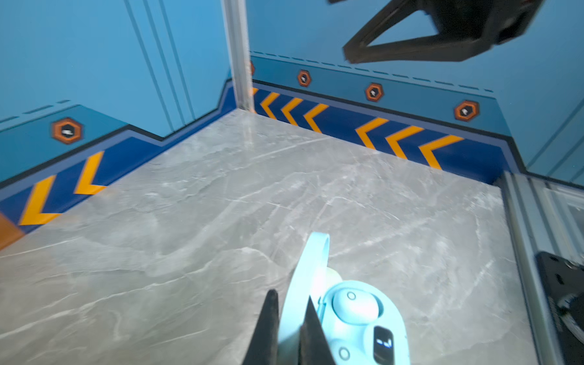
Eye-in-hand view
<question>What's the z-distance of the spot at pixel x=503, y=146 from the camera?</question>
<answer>Roughly 478 millimeters from the viewpoint.</answer>
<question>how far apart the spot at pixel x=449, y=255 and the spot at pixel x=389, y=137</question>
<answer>That's roughly 324 millimeters.</answer>
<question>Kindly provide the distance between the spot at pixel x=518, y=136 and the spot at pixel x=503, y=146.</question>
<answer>Estimated: 30 millimeters.</answer>
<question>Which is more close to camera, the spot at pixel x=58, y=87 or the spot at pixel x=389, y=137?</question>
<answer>The spot at pixel x=58, y=87 is closer.</answer>
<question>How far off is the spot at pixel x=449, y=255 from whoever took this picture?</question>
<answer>Estimated at 351 millimeters.</answer>
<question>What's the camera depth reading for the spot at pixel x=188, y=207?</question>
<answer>The camera is 409 millimeters from the spot at pixel x=188, y=207.</answer>
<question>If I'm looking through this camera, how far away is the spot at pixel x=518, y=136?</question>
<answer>Looks like 456 millimeters.</answer>
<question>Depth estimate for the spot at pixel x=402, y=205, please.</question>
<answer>424 millimeters from the camera.</answer>
